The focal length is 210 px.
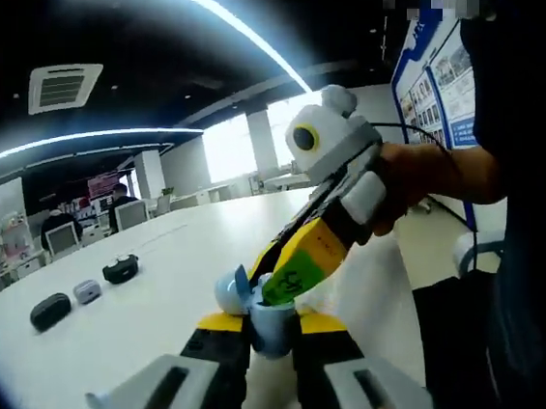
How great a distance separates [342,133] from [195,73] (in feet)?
11.53

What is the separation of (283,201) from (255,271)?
21.85 inches

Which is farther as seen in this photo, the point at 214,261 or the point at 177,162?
the point at 177,162

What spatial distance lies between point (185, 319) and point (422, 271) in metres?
1.62

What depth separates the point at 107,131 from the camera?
2918mm

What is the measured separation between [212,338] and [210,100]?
187.83 inches

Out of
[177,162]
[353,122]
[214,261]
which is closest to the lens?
[353,122]

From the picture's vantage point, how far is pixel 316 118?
15.4cm

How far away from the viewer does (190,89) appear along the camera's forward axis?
3120mm

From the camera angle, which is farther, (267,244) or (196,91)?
(196,91)

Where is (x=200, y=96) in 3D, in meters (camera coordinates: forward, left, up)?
(3.605, 1.483, 2.246)

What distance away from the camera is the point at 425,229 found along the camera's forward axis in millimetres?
1797

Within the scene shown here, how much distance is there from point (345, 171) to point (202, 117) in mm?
5468

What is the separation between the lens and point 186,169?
6156 millimetres

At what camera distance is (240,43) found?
7.216 feet

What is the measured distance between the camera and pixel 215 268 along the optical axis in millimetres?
257

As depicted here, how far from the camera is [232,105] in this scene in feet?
15.95

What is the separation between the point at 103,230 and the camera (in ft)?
7.20

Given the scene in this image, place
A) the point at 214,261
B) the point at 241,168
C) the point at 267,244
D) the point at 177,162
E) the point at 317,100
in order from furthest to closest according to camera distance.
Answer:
the point at 177,162 → the point at 241,168 → the point at 317,100 → the point at 267,244 → the point at 214,261

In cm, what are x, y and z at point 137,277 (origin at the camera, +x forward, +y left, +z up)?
(25.8, 21.7, -11.4)

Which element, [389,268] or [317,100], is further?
[317,100]

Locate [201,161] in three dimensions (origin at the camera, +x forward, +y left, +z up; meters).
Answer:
(5.933, 2.200, 1.343)

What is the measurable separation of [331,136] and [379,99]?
5.02 m
